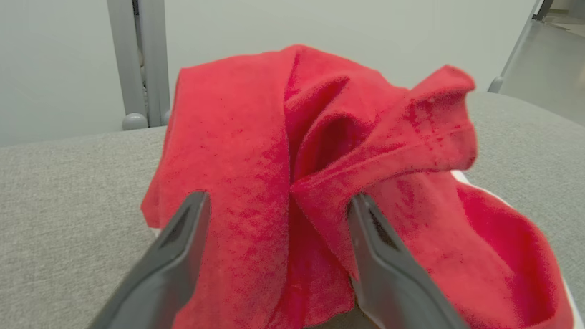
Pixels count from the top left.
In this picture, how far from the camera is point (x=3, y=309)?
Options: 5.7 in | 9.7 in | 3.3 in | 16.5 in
5.7 in
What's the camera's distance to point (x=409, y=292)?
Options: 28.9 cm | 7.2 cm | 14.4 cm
7.2 cm
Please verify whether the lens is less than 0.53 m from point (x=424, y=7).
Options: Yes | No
No
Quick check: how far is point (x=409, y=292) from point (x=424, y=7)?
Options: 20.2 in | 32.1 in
32.1 in
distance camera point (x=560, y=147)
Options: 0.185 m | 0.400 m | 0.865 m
0.400 m
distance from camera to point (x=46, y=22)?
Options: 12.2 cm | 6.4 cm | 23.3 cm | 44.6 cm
44.6 cm
